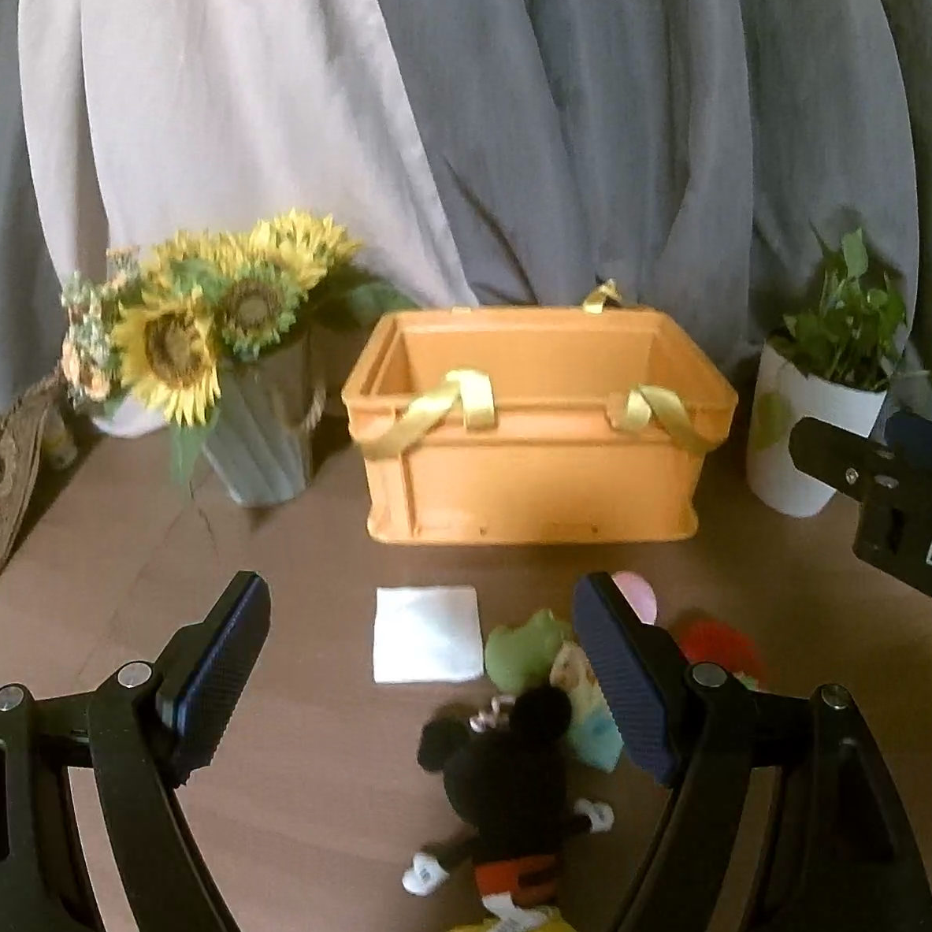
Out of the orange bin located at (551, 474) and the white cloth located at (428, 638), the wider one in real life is the orange bin.
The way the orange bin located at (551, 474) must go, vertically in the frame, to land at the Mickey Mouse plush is down.
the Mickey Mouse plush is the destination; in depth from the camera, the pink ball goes closer
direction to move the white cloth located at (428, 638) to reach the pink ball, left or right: right
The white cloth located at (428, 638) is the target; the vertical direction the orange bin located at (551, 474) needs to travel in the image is down.
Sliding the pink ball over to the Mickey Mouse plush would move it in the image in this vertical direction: down.
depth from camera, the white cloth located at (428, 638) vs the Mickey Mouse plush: farther
